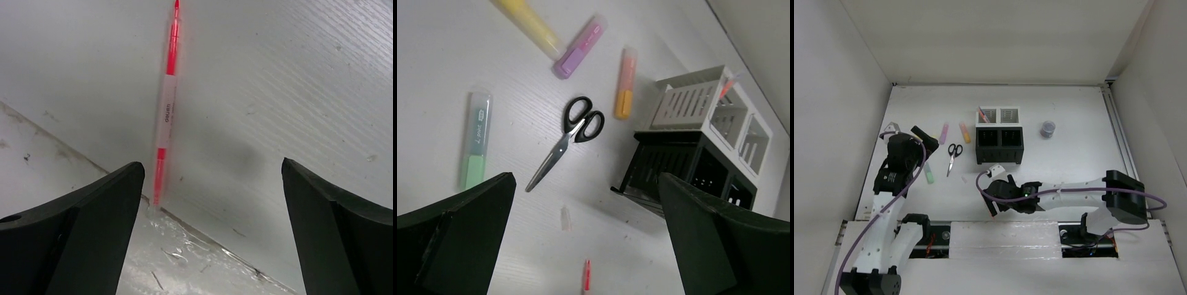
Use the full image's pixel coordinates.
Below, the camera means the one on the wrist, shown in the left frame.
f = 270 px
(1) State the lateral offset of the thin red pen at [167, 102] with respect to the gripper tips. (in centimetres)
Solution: left by 3.1 cm
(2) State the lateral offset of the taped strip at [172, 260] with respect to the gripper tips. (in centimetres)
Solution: left by 3.3 cm
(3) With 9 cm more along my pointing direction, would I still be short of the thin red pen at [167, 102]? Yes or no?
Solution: no
